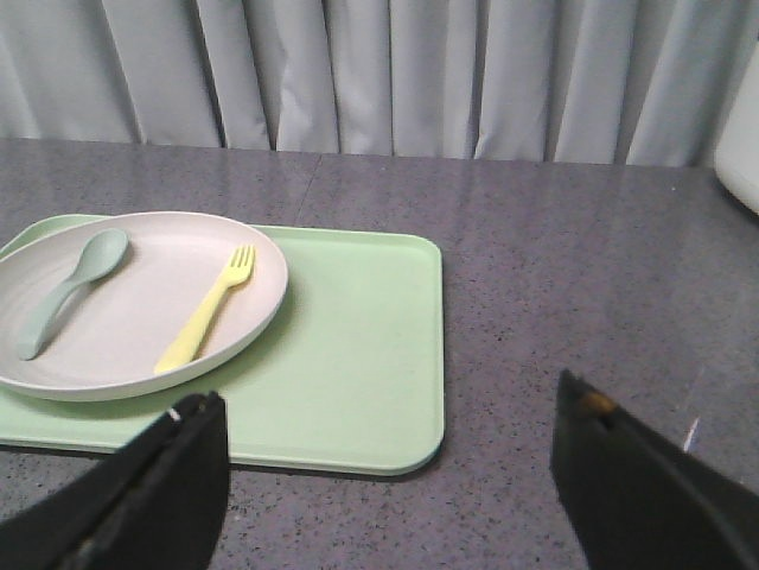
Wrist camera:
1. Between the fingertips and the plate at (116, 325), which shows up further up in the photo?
the plate at (116, 325)
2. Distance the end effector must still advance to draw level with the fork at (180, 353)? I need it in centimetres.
approx. 25.2 centimetres
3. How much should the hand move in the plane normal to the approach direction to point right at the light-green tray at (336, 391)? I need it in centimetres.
left by 3.1 centimetres, down by 13.7 centimetres
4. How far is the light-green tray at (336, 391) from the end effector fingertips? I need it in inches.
approx. 10.7 inches
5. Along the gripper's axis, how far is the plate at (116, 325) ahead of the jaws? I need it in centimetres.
approx. 29.4 centimetres
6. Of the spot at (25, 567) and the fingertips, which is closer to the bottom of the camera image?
the spot at (25, 567)
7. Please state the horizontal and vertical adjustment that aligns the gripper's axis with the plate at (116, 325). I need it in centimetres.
left by 19.7 centimetres, down by 12.0 centimetres
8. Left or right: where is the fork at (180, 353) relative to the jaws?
left
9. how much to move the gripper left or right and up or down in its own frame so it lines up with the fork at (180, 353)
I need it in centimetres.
left by 13.6 centimetres, down by 12.0 centimetres
